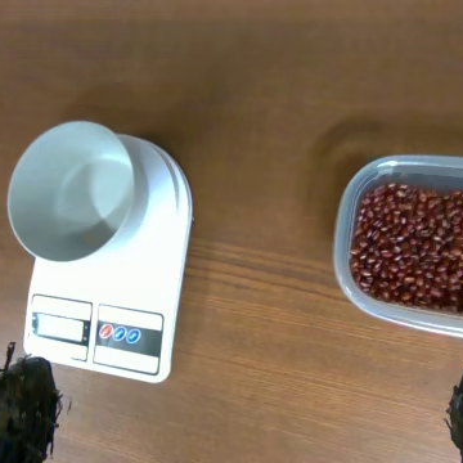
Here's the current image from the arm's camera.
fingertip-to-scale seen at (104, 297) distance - 327 millimetres
